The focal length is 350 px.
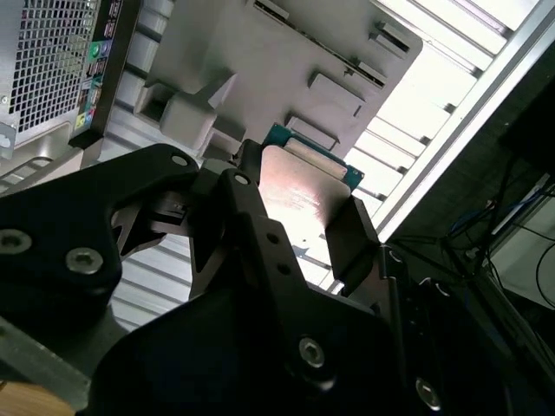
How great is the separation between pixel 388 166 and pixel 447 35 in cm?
13.8

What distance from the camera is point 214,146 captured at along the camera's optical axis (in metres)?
0.366

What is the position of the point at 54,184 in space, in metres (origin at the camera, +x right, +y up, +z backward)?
(-0.051, 0.005, -0.078)

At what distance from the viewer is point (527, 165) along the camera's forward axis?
1210 millimetres

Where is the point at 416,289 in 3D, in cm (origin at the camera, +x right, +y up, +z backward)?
(4.3, -2.6, -10.5)

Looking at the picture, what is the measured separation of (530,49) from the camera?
322 mm

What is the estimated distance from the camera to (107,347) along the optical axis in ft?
0.206

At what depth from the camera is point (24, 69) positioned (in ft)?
0.708

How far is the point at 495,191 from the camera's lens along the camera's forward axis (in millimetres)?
1304

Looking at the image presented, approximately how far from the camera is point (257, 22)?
0.314 metres

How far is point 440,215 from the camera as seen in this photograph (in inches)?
53.76

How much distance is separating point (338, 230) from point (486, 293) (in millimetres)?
1112

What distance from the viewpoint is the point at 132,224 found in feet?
0.318

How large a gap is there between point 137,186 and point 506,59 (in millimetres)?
376

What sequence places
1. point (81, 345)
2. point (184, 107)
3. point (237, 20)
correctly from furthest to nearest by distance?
point (237, 20)
point (184, 107)
point (81, 345)

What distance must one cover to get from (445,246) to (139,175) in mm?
1386

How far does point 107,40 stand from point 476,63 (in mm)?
347

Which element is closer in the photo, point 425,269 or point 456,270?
point 456,270

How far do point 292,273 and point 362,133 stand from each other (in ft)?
1.030

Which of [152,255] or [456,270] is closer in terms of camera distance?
[152,255]

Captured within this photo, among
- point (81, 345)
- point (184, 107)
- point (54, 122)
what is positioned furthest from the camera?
point (54, 122)

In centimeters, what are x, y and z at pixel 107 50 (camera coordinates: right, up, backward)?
(-15.5, 14.2, -31.2)
